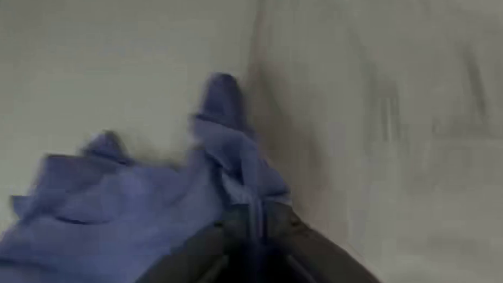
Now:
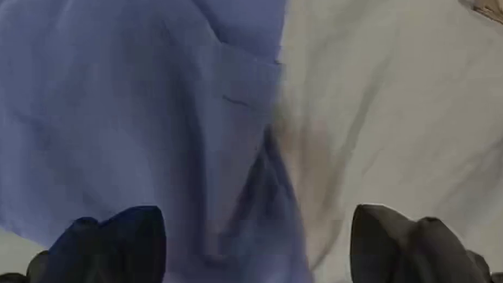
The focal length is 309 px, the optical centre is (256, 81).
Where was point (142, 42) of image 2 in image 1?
out of view
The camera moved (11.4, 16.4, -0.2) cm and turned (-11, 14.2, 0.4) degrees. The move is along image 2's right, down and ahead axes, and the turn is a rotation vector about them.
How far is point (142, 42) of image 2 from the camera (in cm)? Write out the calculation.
Same point in image 1: out of view, so can't triangulate
Depth by eye ~ 20.2 cm
